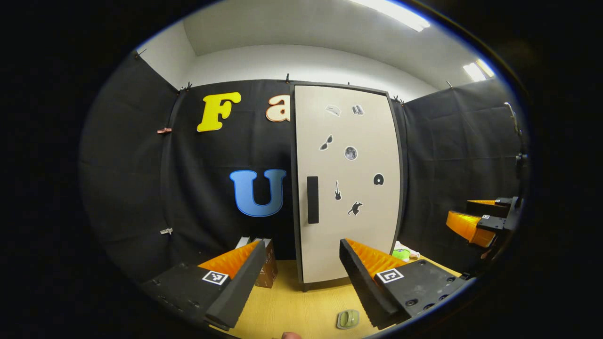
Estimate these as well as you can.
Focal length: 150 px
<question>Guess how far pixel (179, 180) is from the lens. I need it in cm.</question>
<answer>63.2 cm</answer>
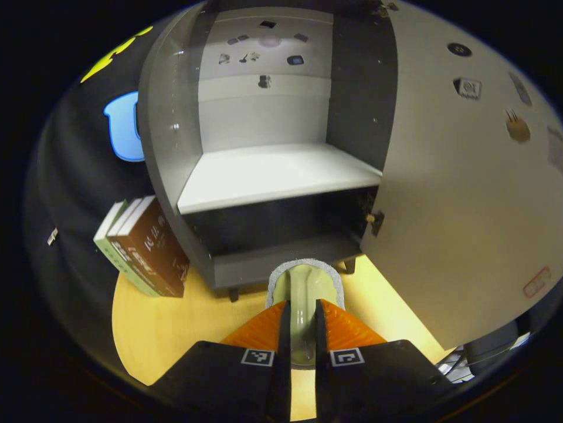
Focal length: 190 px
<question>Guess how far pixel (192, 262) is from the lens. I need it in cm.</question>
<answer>26.9 cm</answer>
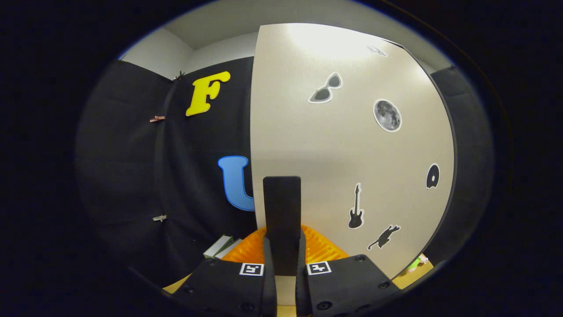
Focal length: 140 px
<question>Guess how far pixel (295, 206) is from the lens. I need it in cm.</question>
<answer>10.7 cm</answer>
